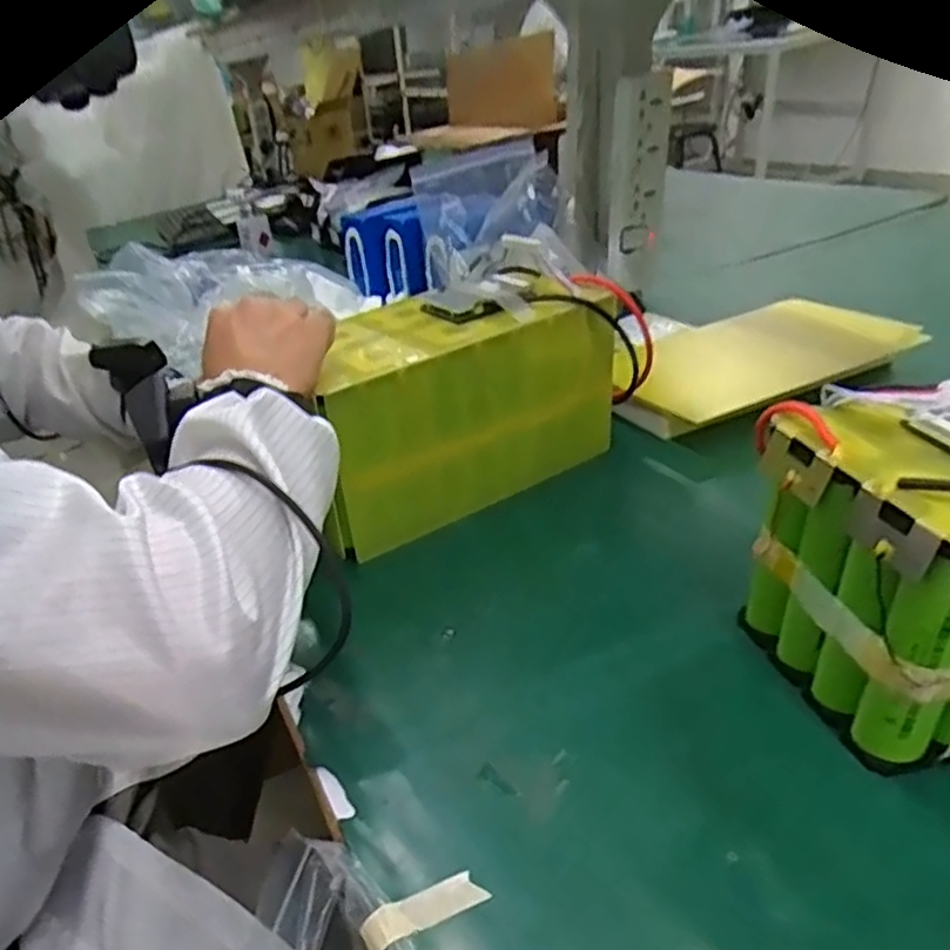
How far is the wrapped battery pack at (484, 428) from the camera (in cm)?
67.6
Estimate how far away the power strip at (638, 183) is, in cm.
91.3
